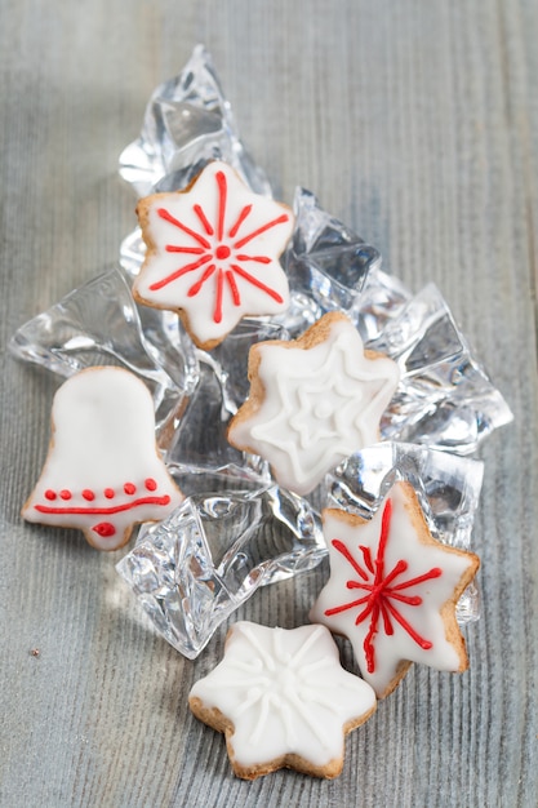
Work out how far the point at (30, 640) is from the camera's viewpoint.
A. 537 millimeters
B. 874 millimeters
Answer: A
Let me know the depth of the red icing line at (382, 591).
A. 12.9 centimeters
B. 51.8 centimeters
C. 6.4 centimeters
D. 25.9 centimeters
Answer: B
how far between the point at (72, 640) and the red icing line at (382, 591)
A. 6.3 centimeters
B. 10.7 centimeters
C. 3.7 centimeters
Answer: B
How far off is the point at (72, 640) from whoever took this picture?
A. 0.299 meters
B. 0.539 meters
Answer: B
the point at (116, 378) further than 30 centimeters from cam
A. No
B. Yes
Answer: B
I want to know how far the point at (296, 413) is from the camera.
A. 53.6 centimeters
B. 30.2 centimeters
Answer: A
